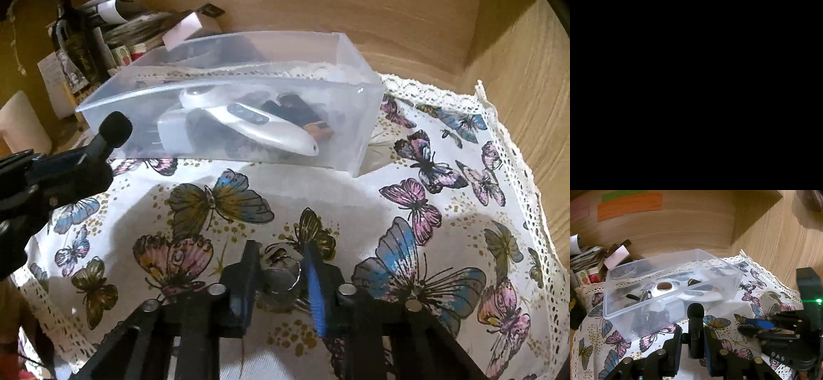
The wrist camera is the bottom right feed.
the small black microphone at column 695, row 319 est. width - 0.015 meters
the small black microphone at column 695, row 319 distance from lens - 0.119 meters
